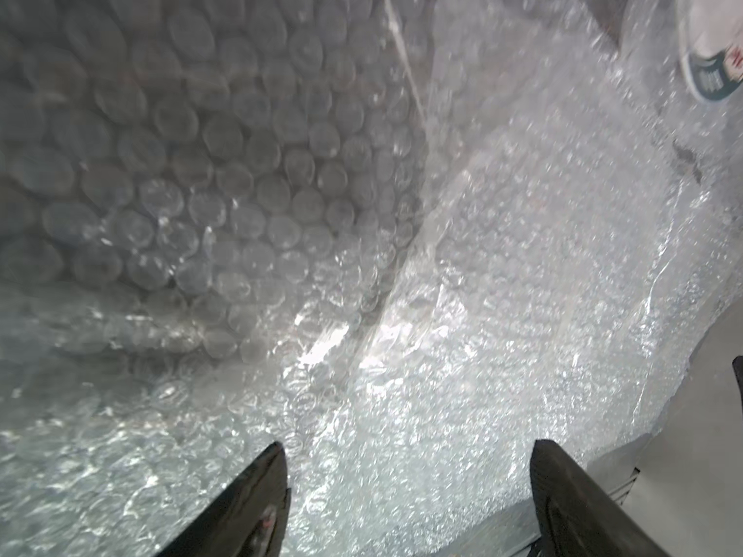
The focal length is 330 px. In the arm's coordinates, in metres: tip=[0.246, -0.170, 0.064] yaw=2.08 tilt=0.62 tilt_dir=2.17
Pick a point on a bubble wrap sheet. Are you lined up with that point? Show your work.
Bubble wrap sheet: pixel (366, 232)
Spot straight below the gripper: (341, 376)
Gap right in the picture ≈ 0.013 m
Gap up in the picture ≈ 0.054 m
Picture right, in the arm's axes = (cos(yaw), sin(yaw)) = (cos(2.08), sin(2.08)) = (-0.487, 0.873)
Picture up, in the arm's axes = (-sin(yaw), cos(yaw)) = (-0.873, -0.487)
Move = gap right · picture right + gap up · picture up = 0.013 · (-0.487, 0.873) + 0.054 · (-0.873, -0.487) = (-0.053, -0.015) m
Target = tip + move = (0.246, -0.170) + (-0.053, -0.015) = (0.193, -0.185) m
Length of the move = √((-0.053)² + (-0.015)²) = 0.055 m
Lined up (within 0.02 m)? 0.055 ≥ 0.02, so no
